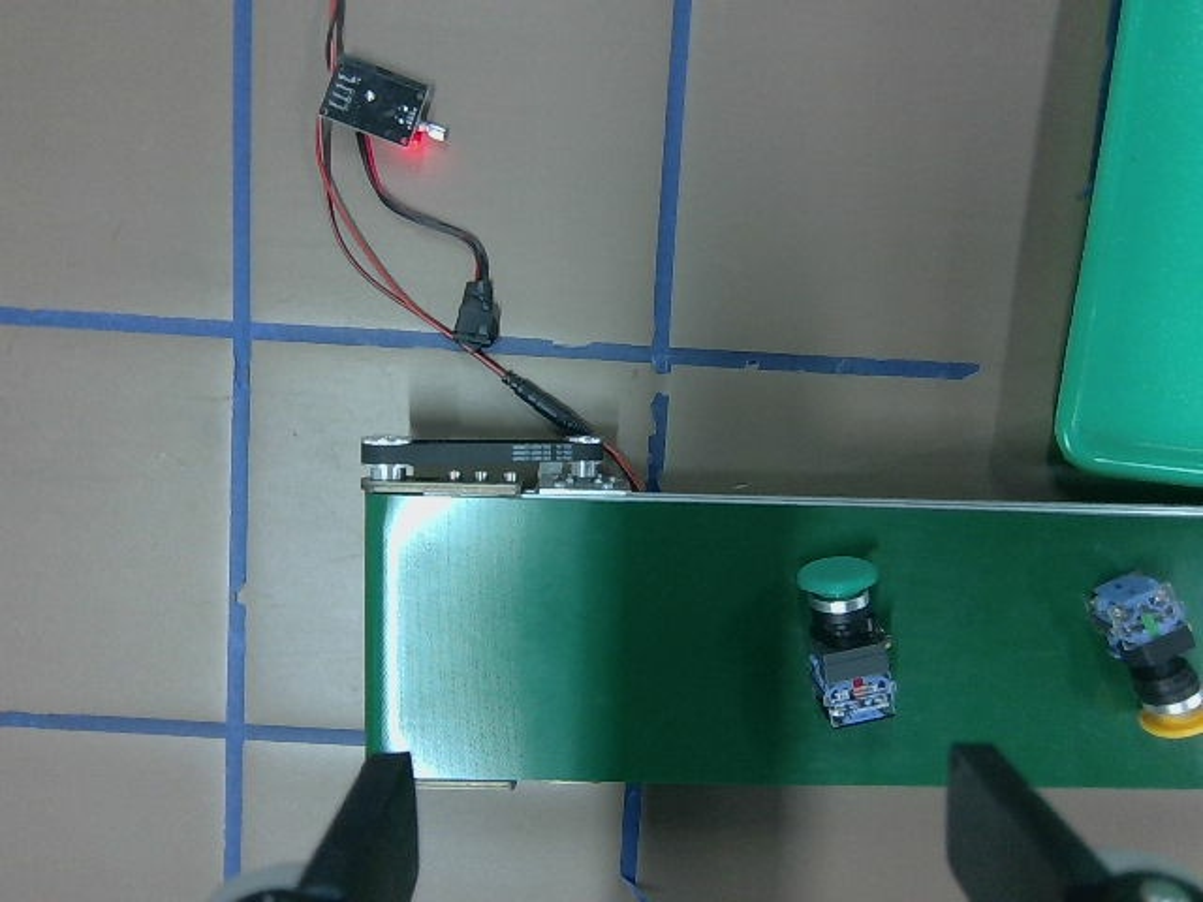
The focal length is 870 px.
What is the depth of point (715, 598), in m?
0.44
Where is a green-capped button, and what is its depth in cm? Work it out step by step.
Location: (833, 577)
Edge pixels: (797, 577), (876, 577)
Size in the image = 876 - 797 = 79 px
Real size: about 3.9 cm
Distance from the camera = focal length * real size / size in the image = 870 * 3.9 / 79 = 42.9 cm
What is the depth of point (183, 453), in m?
0.50
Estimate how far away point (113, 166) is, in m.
0.48
